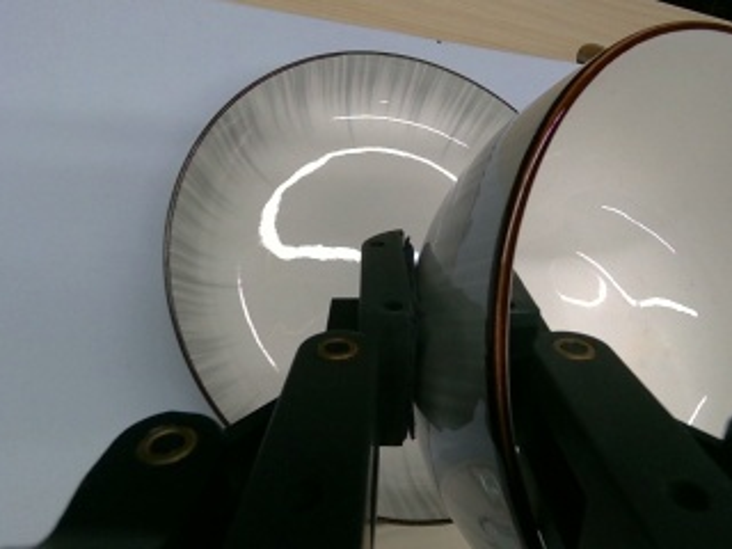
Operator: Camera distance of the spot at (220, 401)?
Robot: about 15.4cm
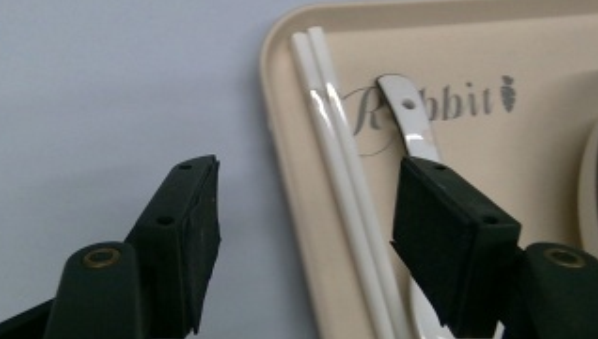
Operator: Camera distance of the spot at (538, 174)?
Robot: about 19.7cm
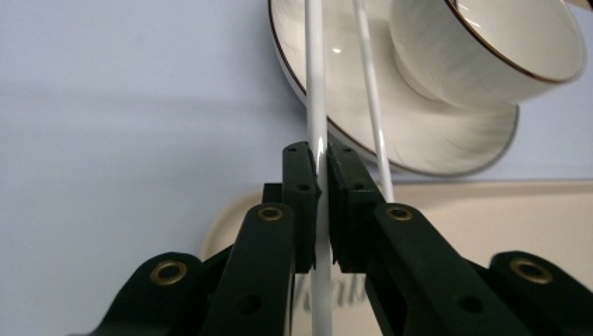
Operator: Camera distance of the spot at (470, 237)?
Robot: about 18.9cm
